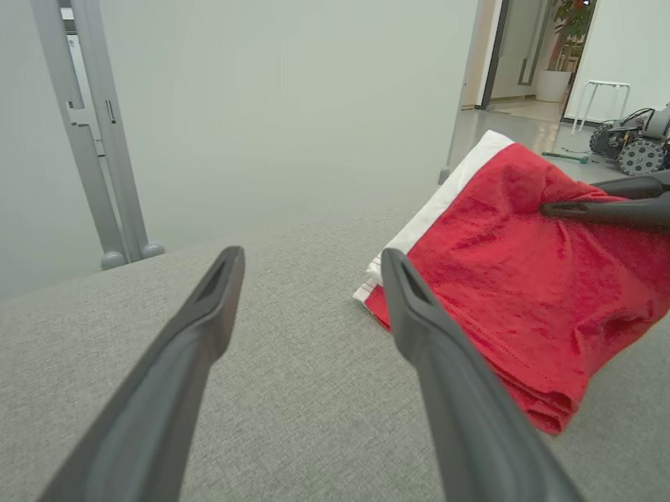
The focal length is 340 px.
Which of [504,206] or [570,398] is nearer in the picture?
[570,398]

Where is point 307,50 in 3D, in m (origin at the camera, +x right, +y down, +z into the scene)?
(-0.055, -0.408, 0.671)

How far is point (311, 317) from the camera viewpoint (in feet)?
0.90

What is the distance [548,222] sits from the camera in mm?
265

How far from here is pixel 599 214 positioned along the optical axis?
0.24m

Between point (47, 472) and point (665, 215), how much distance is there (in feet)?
1.27

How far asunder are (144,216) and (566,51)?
16.322 feet

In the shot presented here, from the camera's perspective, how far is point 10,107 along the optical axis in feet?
1.36

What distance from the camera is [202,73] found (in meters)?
0.56

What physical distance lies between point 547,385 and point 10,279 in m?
0.72

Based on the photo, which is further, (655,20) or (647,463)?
(655,20)

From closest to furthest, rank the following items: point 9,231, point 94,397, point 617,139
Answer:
point 94,397 → point 9,231 → point 617,139

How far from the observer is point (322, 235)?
1.351ft

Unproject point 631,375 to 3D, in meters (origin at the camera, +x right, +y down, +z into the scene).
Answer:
(0.216, 0.091, 0.263)

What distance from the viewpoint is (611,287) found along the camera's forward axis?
240 millimetres

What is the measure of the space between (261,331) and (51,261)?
51.0 cm

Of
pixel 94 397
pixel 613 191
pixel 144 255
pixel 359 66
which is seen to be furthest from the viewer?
pixel 359 66

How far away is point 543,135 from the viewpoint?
292.1 cm

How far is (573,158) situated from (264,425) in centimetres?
278.3

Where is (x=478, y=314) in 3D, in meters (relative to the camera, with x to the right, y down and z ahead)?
(0.101, 0.044, 0.252)

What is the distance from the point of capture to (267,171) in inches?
28.73

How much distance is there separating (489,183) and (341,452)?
0.21m
